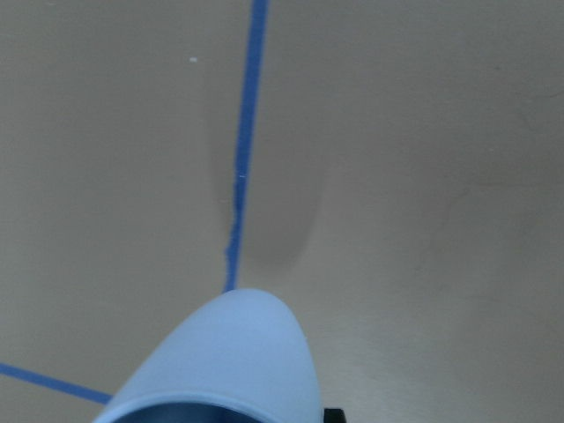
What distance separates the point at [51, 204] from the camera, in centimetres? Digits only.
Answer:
28.9
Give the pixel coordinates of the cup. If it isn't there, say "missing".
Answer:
[230, 353]
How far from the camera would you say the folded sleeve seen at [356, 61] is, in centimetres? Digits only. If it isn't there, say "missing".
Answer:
missing
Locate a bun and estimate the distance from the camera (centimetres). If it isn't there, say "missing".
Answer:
missing
